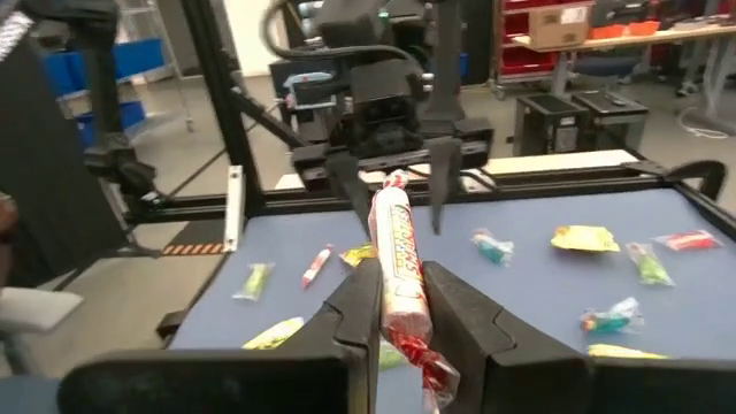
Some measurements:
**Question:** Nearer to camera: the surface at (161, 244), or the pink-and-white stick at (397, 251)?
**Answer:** I'd say the pink-and-white stick at (397, 251).

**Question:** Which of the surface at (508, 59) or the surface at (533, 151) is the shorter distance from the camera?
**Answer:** The surface at (533, 151), I think.

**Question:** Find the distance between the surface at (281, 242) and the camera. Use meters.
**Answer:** Roughly 0.6 m from the viewpoint.

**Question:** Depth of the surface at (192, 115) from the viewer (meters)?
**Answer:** I'd estimate 4.9 m.

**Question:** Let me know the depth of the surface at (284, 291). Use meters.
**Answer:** That's 0.5 m.

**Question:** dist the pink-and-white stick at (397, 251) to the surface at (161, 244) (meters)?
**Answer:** Close to 2.6 m.

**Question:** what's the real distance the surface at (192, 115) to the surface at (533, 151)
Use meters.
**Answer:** The distance is about 4.3 m.

